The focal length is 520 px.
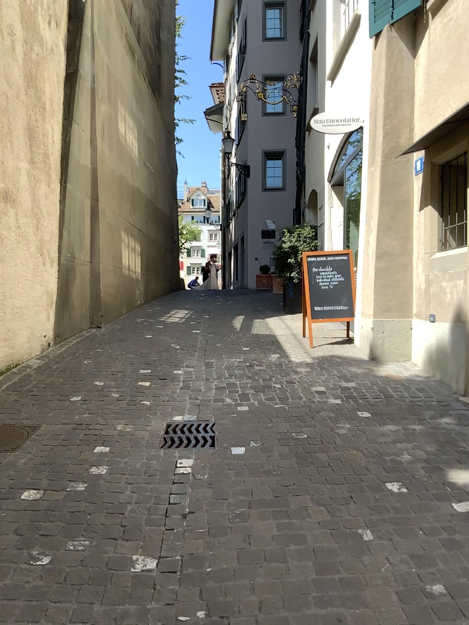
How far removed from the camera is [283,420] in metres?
3.89

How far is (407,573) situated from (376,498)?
60 centimetres

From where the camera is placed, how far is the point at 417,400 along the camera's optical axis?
4.25 m

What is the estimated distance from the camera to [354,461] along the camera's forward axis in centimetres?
315

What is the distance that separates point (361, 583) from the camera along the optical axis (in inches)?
81.3

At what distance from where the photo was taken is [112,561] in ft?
7.29

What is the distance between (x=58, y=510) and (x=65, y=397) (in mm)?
1874

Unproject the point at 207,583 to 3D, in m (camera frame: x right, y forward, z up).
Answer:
(-0.11, 2.09, -1.10)

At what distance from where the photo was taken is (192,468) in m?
3.09

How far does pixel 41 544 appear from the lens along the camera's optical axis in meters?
2.30

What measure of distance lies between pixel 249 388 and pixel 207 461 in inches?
60.3

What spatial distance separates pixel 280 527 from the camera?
246 cm

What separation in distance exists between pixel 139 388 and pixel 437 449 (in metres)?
2.55

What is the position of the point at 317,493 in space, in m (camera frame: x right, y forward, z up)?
(0.44, 2.78, -0.97)

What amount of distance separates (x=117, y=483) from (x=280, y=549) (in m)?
1.04

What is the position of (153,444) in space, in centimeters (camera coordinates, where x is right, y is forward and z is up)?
(-54, 345, -89)

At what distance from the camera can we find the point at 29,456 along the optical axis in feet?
10.5
